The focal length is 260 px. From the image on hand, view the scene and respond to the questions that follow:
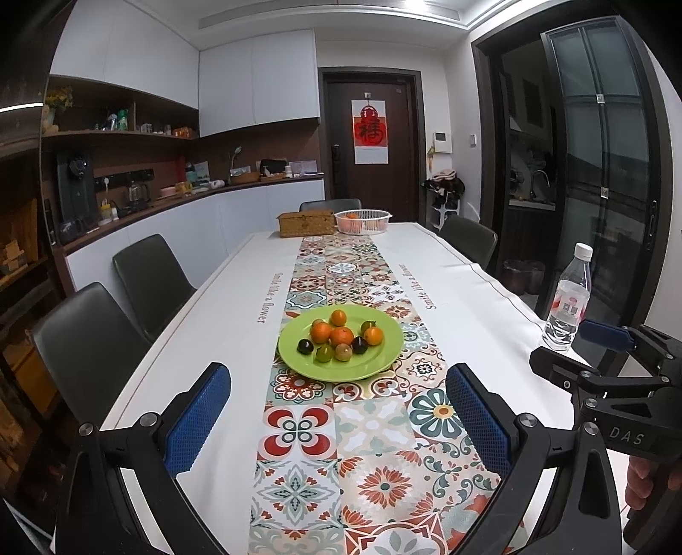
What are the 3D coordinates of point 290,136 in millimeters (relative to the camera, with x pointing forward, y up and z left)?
(2006, 1349, 419)

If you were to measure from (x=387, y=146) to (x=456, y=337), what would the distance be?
2354 mm

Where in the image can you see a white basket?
(362, 221)

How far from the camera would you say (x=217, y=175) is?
207.9 cm

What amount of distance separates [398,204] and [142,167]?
2.341 metres

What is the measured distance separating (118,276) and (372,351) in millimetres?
1015

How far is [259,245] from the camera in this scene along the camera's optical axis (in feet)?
3.603

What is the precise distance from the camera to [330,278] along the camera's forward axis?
2.411 ft

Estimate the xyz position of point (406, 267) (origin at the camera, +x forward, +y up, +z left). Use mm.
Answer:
(776, 67, -207)

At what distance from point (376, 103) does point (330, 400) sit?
263.0 centimetres

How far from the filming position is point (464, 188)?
201.3 cm

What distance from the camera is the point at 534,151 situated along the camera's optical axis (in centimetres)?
198.7

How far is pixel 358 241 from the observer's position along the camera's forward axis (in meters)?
1.058

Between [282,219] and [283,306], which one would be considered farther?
[282,219]

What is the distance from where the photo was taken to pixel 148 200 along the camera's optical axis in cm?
134.7

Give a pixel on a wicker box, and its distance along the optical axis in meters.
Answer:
[306, 224], 1.156 meters

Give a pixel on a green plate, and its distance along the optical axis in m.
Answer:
(385, 356), 0.406 m

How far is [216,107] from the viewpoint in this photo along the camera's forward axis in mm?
1585

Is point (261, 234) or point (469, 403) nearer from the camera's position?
point (469, 403)

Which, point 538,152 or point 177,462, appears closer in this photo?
point 177,462
